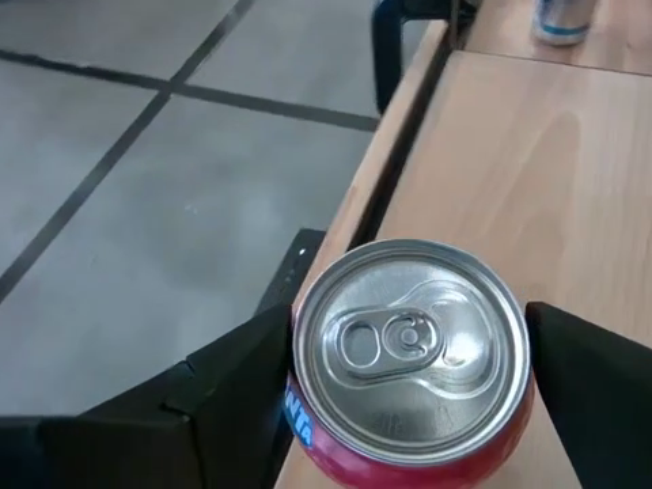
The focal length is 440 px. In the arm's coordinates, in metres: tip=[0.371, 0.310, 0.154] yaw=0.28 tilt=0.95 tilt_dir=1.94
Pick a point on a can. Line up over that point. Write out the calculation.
Can: pixel (409, 359)
Where the gripper would land: (412, 325)
Offset right in the image ≈ -0.001 m
Offset up in the image ≈ -0.013 m
Image right, in the arm's axes = (cos(yaw), sin(yaw)) = (cos(0.28), sin(0.28)) = (0.961, 0.276)
Image up, in the arm's axes = (-sin(yaw), cos(yaw)) = (-0.276, 0.961)
Move = offset right × image right + offset up × image up = -0.001 × (0.961, 0.276) + (-0.013) × (-0.276, 0.961) = (0.003, -0.013) m
Target = tip + move = (0.371, 0.310) + (0.003, -0.013) = (0.374, 0.297) m
Length of the move = √(0.003² + (-0.013)²) = 0.013 m
Lined up before moving (within 0.02 m)? 0.013 < 0.02, so yes
